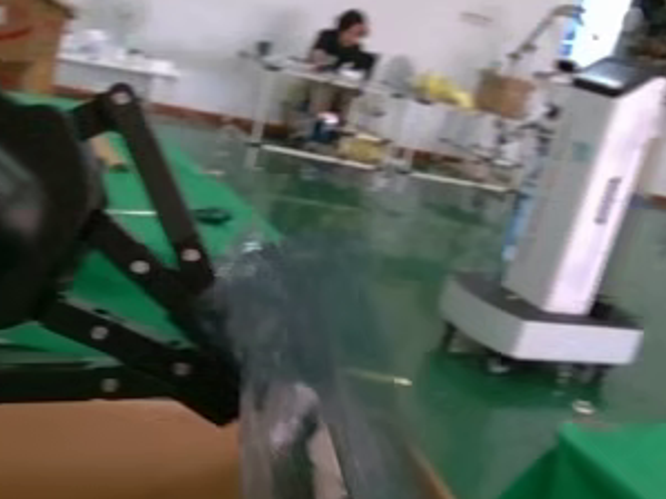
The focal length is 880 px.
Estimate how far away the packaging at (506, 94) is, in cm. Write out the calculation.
True size ~ 37.2 cm
Opposite edges: (476, 87), (528, 100)
Size in pixels = sqrt((528 - 476)**2 + (100 - 87)**2) = 54 px
Distance from the camera = focal length * true size / size in pixels = 880 * 37.2 / 54 = 606.2 cm
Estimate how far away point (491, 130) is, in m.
6.506
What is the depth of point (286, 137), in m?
6.090
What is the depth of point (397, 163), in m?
6.215
